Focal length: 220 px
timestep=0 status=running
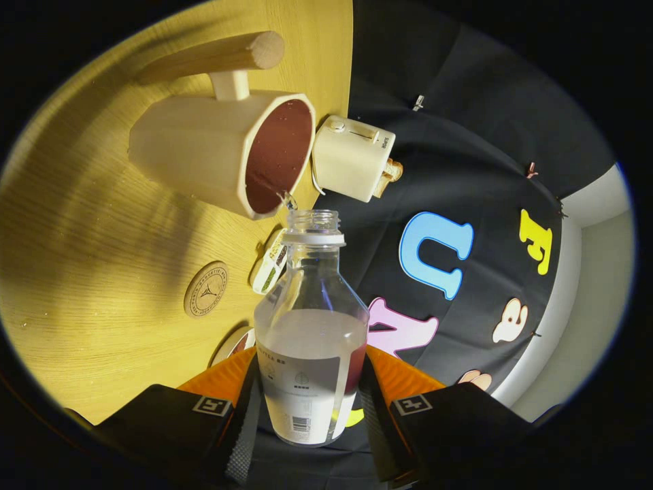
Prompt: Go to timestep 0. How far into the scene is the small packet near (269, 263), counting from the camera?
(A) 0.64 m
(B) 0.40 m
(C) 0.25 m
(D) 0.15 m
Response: B

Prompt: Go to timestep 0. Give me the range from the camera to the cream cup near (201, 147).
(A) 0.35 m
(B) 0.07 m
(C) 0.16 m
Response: B

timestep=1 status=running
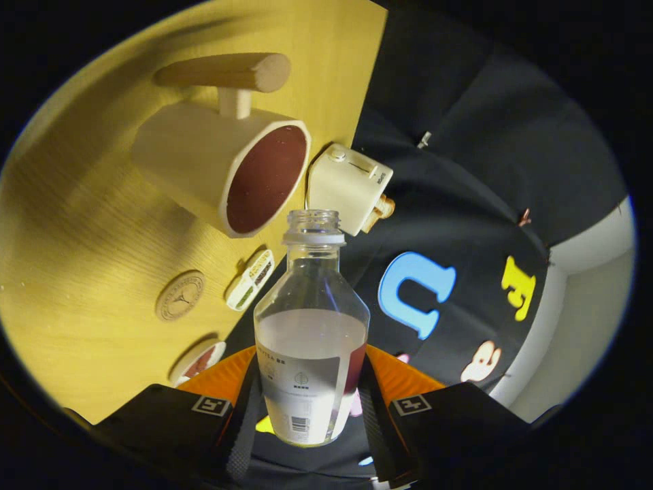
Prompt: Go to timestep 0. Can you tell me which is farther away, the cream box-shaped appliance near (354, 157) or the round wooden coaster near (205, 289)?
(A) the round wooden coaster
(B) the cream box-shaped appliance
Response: B

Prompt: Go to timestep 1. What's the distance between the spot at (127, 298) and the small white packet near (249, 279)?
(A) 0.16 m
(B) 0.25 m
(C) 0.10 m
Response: B

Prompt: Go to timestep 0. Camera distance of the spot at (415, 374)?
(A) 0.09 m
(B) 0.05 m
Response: A

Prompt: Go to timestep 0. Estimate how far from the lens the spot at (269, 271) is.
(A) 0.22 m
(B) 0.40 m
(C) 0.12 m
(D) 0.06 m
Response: B

